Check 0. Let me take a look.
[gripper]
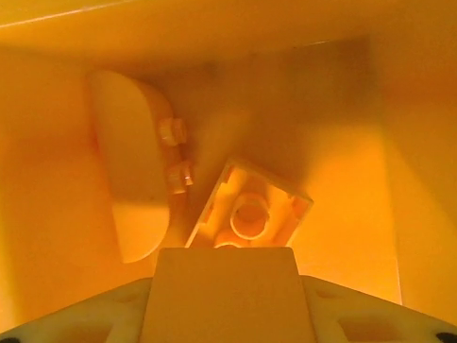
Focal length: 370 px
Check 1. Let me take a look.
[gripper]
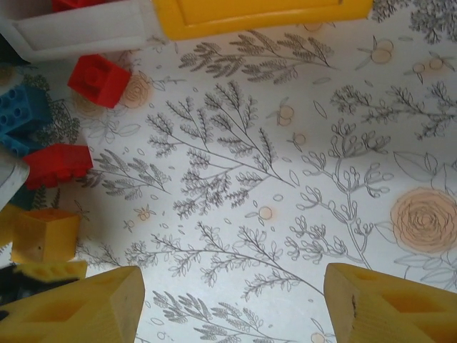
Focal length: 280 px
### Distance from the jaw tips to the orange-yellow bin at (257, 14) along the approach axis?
The orange-yellow bin at (257, 14): 109 mm.

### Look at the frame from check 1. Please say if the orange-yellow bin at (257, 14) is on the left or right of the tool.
Pretty sure it's right.

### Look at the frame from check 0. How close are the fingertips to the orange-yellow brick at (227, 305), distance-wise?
21 mm away.

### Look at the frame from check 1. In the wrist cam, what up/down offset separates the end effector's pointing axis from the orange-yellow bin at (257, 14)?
I'd say 86 mm up.

